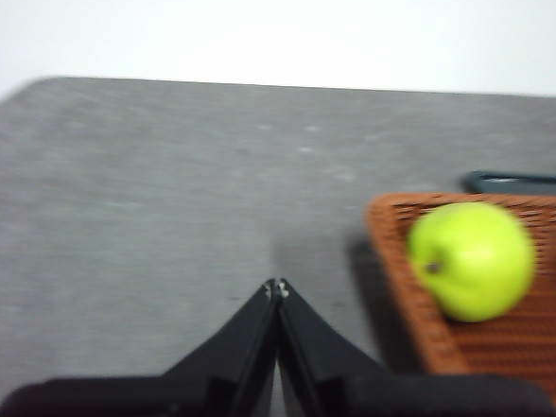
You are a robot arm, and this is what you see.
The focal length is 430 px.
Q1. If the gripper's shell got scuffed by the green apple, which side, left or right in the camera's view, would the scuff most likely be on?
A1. right

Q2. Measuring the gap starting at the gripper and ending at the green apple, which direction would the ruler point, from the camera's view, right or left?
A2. right

